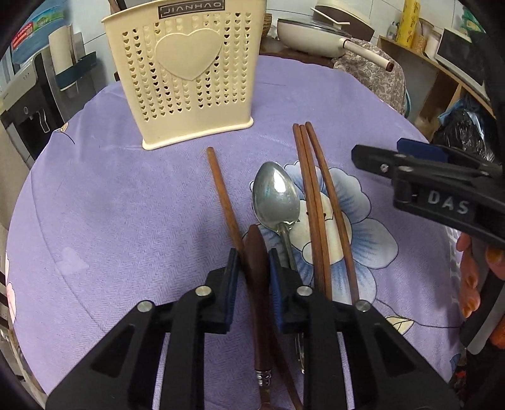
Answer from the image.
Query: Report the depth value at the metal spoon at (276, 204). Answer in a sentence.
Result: It's 0.14m away.
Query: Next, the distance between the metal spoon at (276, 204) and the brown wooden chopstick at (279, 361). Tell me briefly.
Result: Best guess: 0.11m.
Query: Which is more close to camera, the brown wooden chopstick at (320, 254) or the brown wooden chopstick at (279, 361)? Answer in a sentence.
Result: That would be the brown wooden chopstick at (279, 361).
